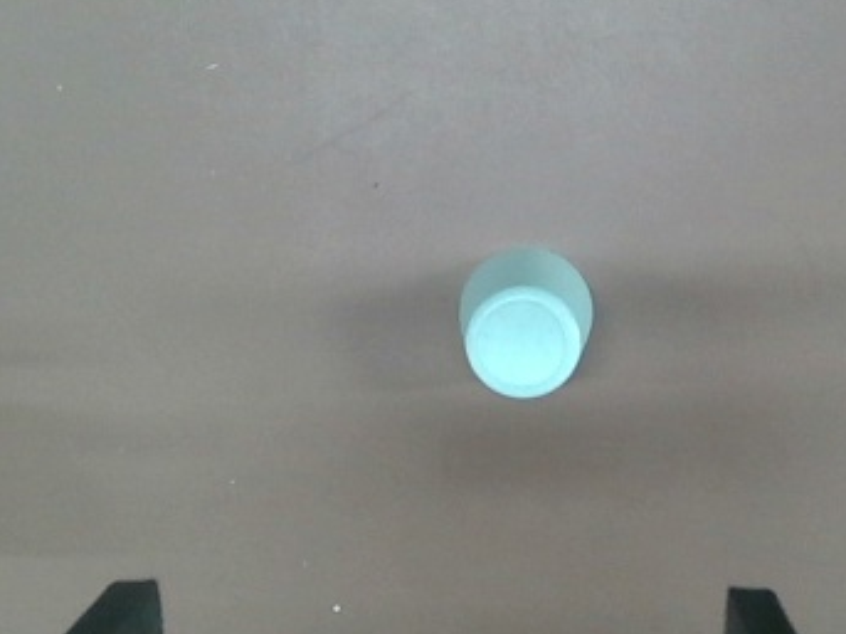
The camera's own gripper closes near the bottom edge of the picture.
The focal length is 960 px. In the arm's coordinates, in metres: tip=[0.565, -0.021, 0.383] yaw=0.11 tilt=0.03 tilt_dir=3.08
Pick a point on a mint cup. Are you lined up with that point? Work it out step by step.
Mint cup: pixel (529, 319)
Where the gripper would land: (507, 322)
Error right in the picture ≈ 0.010 m
Error up in the picture ≈ 0.002 m
Picture right, in the arm's axes = (cos(yaw), sin(yaw)) = (cos(0.11), sin(0.11)) = (0.994, 0.110)
Picture up, in the arm's axes = (-sin(yaw), cos(yaw)) = (-0.110, 0.994)
Move = error right * picture right + error up * picture up = 0.010 * (0.994, 0.110) + 0.002 * (-0.110, 0.994) = (0.010, 0.003) m
Target = tip + move = (0.565, -0.021) + (0.010, 0.003) = (0.575, -0.018) m
Distance to move = sqrt(0.010^2 + 0.003^2) = 0.010 m
Lined up (within 0.02 m)? 0.010 < 0.02, so yes
